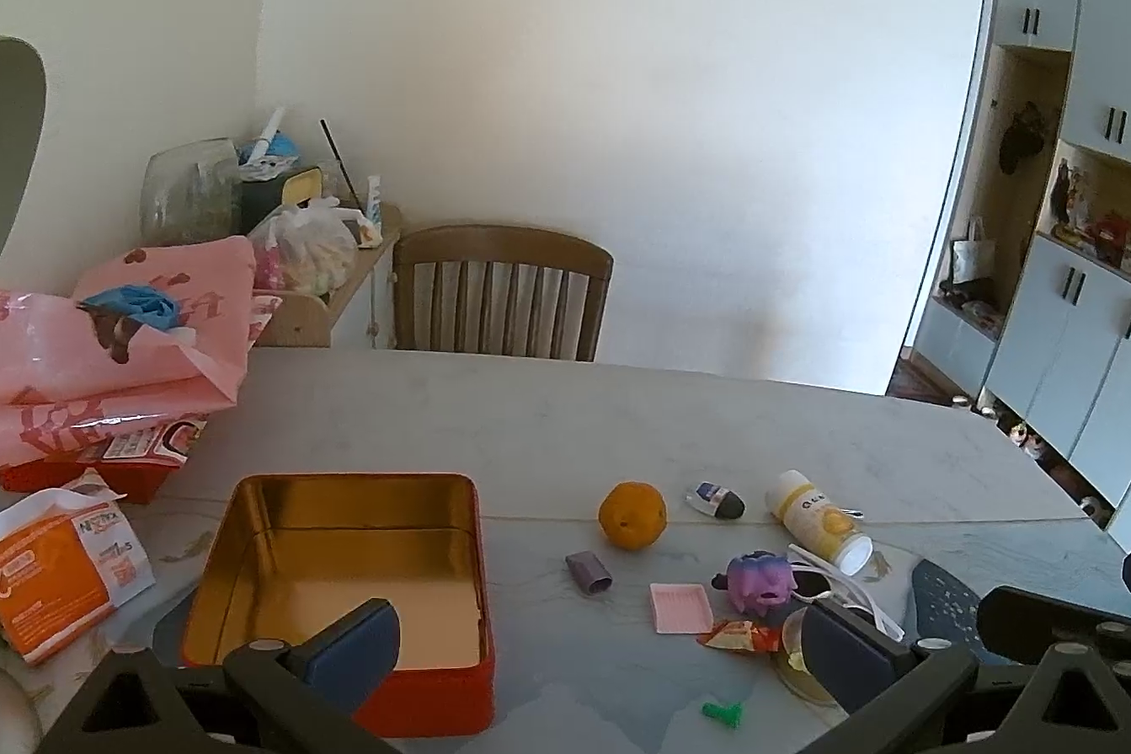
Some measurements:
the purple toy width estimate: 5.1 cm
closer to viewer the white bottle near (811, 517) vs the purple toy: the purple toy
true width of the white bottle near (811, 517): 4.5 cm
